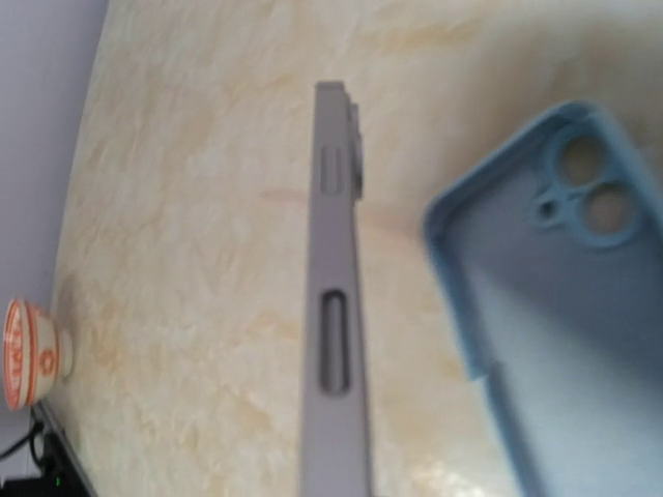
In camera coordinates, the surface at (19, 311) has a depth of 49 centimeters.
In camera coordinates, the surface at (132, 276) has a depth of 40 centimeters.
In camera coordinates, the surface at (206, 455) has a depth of 30 centimeters.
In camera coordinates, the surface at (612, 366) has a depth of 14 centimeters.
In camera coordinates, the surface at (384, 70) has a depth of 22 centimeters.
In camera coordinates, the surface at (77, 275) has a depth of 52 centimeters.
